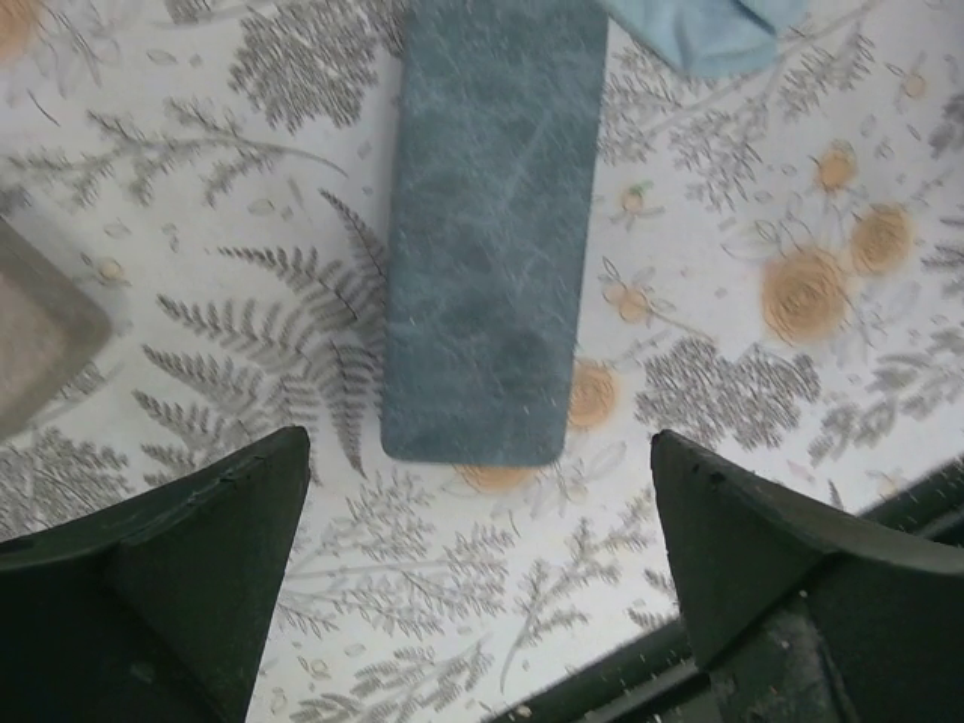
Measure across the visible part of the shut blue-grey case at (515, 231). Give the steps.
True size ≈ 6.6 cm
Opposite edges: (390, 221), (585, 238)
Size in pixels = √((585 − 390)² + (238 − 221)²) = 196 px
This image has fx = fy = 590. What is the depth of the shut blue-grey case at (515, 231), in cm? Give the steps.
Distance = focal length × true size ÷ size in pixels = 590 × 6.6 ÷ 196 = 19.9 cm
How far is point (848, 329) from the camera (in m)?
0.258
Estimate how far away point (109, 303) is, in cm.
21.3
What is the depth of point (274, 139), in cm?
21.3
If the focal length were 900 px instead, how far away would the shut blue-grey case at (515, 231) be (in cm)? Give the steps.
Distance = focal length × true size ÷ size in pixels = 900 × 6.6 ÷ 196 = 30.3 cm
